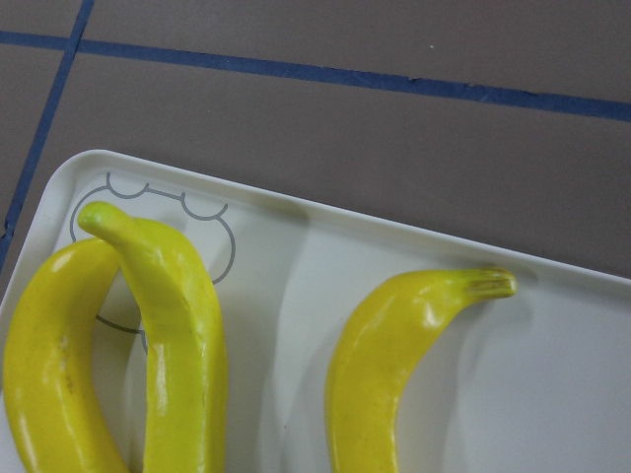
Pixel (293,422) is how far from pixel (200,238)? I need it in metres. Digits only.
0.115
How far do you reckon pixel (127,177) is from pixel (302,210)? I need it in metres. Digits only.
0.117
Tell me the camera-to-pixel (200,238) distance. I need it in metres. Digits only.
0.271
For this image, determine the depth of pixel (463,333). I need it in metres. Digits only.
0.230
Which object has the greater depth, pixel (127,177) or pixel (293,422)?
pixel (127,177)
